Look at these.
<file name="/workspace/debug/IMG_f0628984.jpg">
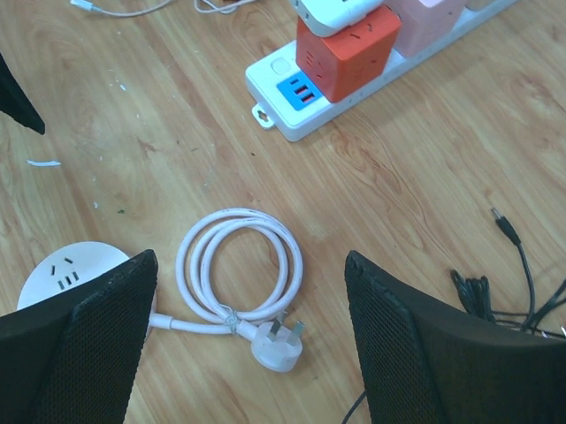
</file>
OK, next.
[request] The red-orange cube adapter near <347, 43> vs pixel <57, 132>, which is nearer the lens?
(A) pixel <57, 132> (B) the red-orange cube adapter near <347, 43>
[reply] B
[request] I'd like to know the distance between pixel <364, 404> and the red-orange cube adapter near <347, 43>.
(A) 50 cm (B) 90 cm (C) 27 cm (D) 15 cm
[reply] C
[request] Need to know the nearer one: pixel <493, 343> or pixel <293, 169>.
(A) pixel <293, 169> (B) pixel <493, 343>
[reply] B
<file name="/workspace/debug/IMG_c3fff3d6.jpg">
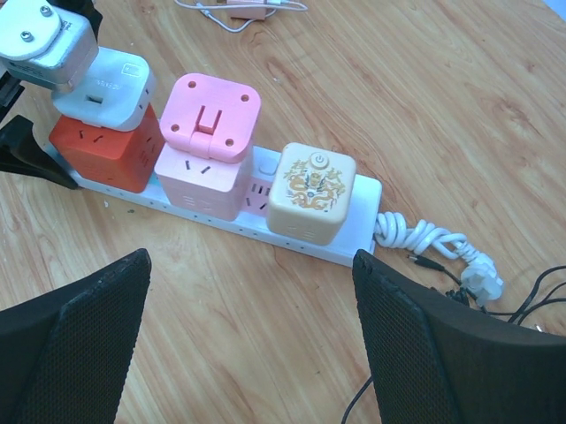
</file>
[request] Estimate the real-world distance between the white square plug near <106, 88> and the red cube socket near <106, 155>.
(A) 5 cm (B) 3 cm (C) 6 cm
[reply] A
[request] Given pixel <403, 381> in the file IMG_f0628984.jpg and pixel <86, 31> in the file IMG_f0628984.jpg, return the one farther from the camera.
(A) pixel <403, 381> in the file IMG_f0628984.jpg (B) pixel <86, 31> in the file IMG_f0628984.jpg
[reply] B
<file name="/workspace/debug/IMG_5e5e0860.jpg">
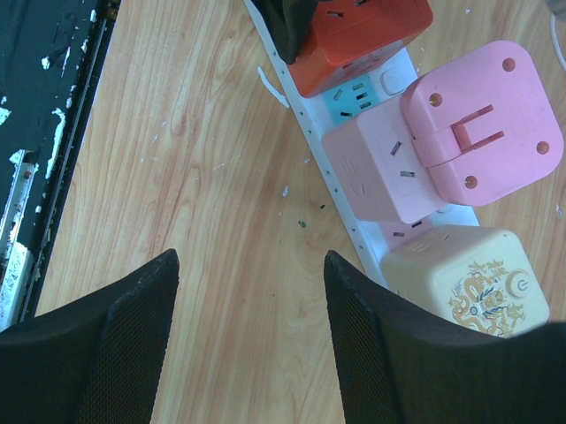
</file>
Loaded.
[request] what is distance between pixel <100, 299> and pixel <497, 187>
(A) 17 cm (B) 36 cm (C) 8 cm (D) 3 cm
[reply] A
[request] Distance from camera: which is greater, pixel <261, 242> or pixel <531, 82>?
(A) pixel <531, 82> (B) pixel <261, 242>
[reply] B
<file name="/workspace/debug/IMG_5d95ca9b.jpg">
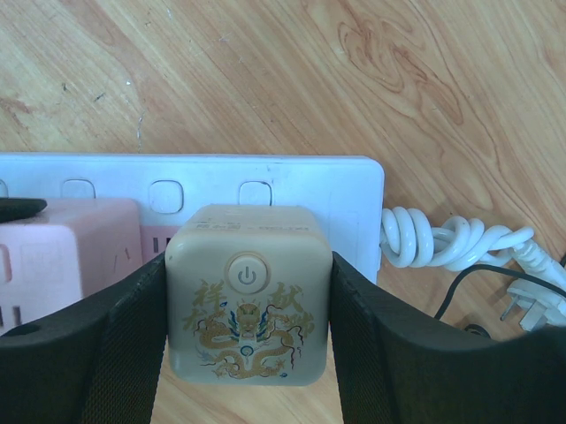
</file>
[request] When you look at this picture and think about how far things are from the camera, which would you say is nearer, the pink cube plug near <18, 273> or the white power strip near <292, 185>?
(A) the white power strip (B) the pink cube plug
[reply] B
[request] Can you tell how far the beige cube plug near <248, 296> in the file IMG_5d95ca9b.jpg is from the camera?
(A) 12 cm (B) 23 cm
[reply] A
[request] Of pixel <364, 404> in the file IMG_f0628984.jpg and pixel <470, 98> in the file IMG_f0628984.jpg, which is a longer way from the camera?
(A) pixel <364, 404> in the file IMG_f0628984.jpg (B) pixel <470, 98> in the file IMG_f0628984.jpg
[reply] B
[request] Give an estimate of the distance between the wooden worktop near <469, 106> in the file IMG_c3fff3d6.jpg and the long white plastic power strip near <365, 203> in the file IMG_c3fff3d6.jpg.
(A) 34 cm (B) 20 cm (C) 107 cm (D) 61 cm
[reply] B
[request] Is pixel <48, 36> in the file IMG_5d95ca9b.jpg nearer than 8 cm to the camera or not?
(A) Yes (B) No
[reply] B
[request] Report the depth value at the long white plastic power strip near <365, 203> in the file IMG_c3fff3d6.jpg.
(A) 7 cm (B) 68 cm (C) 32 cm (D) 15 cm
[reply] C
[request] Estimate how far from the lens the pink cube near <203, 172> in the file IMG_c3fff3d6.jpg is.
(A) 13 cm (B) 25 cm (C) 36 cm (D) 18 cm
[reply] B
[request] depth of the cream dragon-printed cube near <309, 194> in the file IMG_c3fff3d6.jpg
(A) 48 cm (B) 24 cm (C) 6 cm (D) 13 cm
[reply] B
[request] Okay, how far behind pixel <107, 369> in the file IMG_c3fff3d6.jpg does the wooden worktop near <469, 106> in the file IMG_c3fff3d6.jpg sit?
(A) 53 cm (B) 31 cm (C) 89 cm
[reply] B
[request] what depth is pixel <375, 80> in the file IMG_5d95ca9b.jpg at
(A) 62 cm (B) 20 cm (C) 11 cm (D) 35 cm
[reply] B
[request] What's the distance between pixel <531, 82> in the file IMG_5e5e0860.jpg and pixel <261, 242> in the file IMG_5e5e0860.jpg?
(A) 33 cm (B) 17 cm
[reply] B
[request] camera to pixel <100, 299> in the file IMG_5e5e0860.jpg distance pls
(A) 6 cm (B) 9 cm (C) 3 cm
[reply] B
